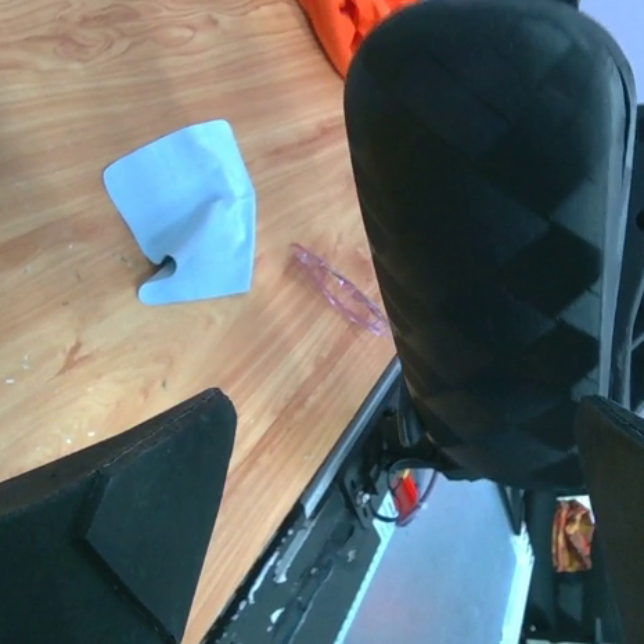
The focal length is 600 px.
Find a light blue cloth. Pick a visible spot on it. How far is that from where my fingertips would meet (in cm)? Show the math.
Where the fingertips would meet: pixel (401, 392), depth ≈ 14.9 cm
Light blue cloth: pixel (179, 187), depth ≈ 41.5 cm
Forward = object depth − fingertip depth = 41.5 − 14.9 = 26.6 cm
Right of the fingertips ≈ -15.6 cm
Down from the fingertips ≈ -10.9 cm
Total distance = √(forward² + right² + down²) = √(26.6² + (-15.6)² + (-10.9)²) = 32.7 cm
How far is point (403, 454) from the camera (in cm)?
61.9
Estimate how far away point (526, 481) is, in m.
0.18
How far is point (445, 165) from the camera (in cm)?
13.3
